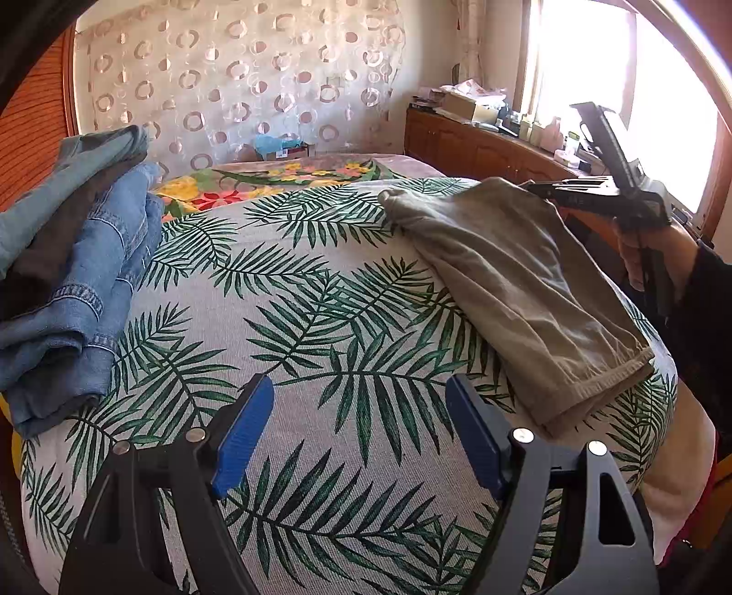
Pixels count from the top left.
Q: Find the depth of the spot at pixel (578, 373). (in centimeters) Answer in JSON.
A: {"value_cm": 13.8}
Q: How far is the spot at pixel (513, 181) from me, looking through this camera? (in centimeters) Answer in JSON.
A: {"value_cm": 120.5}
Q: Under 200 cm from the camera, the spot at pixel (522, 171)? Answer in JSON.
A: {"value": true}
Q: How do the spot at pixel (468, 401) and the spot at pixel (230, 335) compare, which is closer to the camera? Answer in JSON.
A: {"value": "spot at pixel (468, 401)"}
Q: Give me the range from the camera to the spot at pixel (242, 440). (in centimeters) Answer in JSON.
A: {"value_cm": 7.8}
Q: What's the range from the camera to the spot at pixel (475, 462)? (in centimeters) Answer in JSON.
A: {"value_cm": 7.7}
